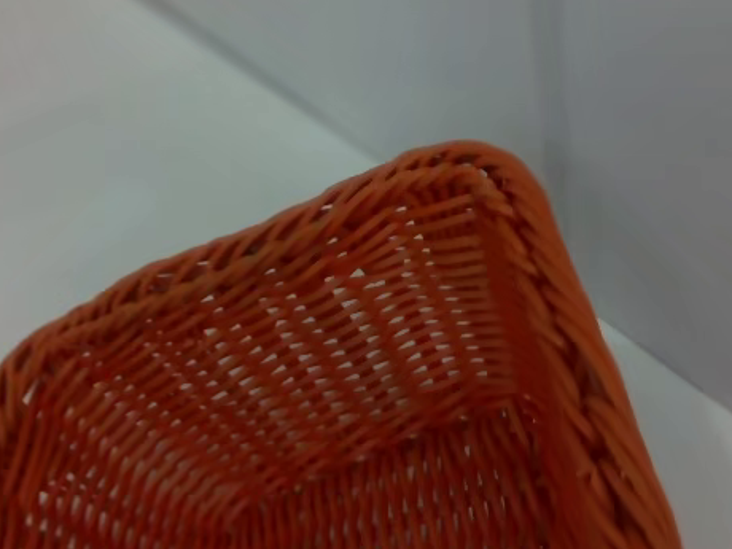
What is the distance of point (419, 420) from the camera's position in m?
0.37

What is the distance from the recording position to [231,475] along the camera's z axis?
0.36m

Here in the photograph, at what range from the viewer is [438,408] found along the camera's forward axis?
36.6 centimetres

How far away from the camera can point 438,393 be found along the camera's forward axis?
36.5cm

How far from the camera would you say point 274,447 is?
36.5 cm

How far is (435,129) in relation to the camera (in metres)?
0.40

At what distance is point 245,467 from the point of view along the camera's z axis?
36.4cm
